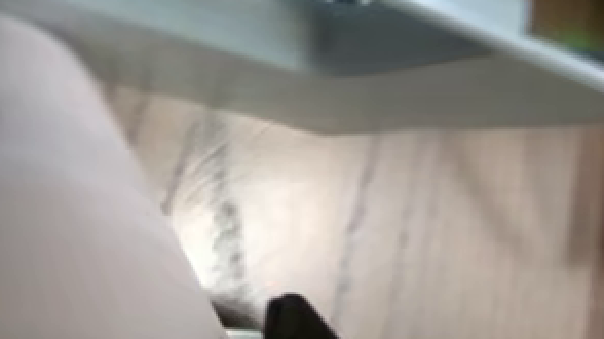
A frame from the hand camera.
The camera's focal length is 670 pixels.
Compute the depth of point (x=381, y=335) in camera coordinates. Reply in plain English.
Answer:
The camera sees point (x=381, y=335) at a depth of 22.2 centimeters.
How far is point (x=463, y=222) away from point (x=342, y=200)? Reply in plain English.
Answer:
Point (x=342, y=200) lies at a distance from point (x=463, y=222) of about 5.4 centimeters.
Could you tell me how far apart point (x=171, y=35) and point (x=54, y=218) really are? Reply in plain English.
Answer:
distance from point (x=171, y=35) to point (x=54, y=218) is roughly 4.3 centimeters
I need to know: is point (x=60, y=122) over 6 centimeters from the camera? Answer yes or no.
Answer:
Yes.
Relative to the camera, is point (x=171, y=35) nearer than point (x=463, y=222)? Answer yes or no.
Answer:
Yes.
Which sits in front relative to the camera, point (x=54, y=218) or point (x=342, y=200)? Reply in plain English.
Answer:
The nearer to the camera, of point (x=54, y=218) and point (x=342, y=200), is point (x=54, y=218).
So how far away from us is point (x=87, y=204) in this picture? Reply in plain English.
Answer:
Point (x=87, y=204) has a depth from the camera of 8.6 centimeters.
